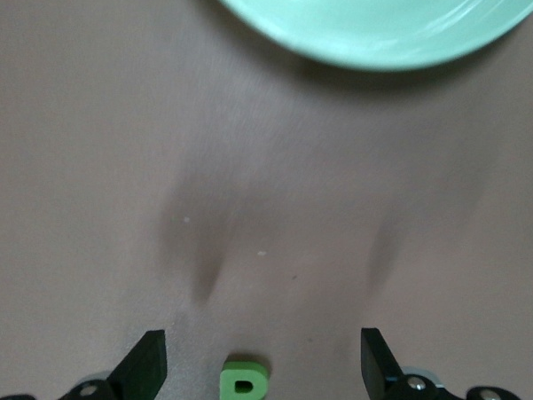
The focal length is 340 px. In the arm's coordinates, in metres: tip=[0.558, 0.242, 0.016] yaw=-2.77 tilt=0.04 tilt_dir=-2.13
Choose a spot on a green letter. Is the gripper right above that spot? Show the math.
Green letter: at (243, 379)
Going straight down, the gripper lands at: (264, 319)
Error right in the picture ≈ -0.011 m
Error up in the picture ≈ -0.031 m
Picture right, in the arm's axes = (cos(yaw), sin(yaw)) = (cos(-2.77), sin(-2.77)) = (-0.932, -0.363)
Picture up, in the arm's axes = (-sin(yaw), cos(yaw)) = (0.363, -0.932)
Move = error right · picture right + error up · picture up = -0.011 · (-0.932, -0.363) + (-0.031) · (0.363, -0.932) = (-0.001, 0.033) m
New position = tip + move = (0.558, 0.242) + (-0.001, 0.033) = (0.557, 0.275) m
Distance to move = √((-0.001)² + 0.033²) = 0.033 m
Lined up (within 0.02 m)? 0.033 ≥ 0.02, so no
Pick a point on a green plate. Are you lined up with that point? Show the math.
Green plate: at (367, 33)
Going straight down, the gripper lands at: (264, 319)
Error right in the picture ≈ 0.053 m
Error up in the picture ≈ 0.144 m
Picture right, in the arm's axes = (cos(yaw), sin(yaw)) = (cos(-2.77), sin(-2.77)) = (-0.932, -0.363)
Picture up, in the arm's axes = (-sin(yaw), cos(yaw)) = (0.363, -0.932)
Move = error right · picture right + error up · picture up = 0.053 · (-0.932, -0.363) + 0.144 · (0.363, -0.932) = (0.003, -0.153) m
New position = tip + move = (0.558, 0.242) + (0.003, -0.153) = (0.561, 0.089) m
Distance to move = √(0.003² + (-0.153)²) = 0.153 m
Lined up (within 0.02 m)? 0.153 ≥ 0.02, so no
